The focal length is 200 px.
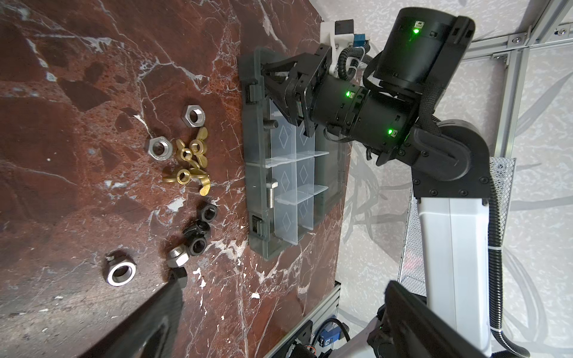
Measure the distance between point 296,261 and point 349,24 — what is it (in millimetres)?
450

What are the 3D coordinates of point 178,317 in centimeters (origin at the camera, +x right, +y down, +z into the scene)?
(-4.9, 6.0, 9.2)

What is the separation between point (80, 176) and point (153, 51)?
0.14 metres

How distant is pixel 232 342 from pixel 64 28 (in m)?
0.44

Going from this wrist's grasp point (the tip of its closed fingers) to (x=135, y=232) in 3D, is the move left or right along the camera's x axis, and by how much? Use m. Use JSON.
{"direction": "left", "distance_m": 0.164}

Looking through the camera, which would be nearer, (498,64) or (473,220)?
(473,220)

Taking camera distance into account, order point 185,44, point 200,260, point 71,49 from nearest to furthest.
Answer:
point 71,49 < point 185,44 < point 200,260

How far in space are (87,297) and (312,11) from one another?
54.5 centimetres

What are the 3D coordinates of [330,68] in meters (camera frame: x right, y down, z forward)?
(0.056, -0.127, 0.250)

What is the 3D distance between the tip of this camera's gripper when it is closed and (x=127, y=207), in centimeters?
20.5

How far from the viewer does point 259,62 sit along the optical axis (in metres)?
0.28

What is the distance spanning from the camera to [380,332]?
28.5 centimetres

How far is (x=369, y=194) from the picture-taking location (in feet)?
2.28

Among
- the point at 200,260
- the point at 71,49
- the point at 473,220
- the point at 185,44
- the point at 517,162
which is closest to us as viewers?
the point at 71,49

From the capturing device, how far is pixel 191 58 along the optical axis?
243mm

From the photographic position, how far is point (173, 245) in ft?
0.84

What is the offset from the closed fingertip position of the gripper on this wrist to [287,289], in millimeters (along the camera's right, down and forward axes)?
(7, 197, 385)

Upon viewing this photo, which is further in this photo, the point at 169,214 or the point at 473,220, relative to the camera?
the point at 169,214

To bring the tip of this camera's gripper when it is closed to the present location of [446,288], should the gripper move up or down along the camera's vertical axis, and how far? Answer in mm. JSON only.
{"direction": "down", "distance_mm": 64}

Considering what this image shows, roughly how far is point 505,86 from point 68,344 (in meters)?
0.87

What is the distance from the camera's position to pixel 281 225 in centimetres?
38.5

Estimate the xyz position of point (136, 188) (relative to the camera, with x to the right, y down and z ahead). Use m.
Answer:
(-0.160, 0.011, 0.216)

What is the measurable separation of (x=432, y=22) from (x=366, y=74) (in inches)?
2.97

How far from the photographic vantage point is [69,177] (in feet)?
0.58

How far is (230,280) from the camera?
337mm

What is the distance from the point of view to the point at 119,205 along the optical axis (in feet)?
0.68

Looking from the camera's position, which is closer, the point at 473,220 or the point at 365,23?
the point at 473,220
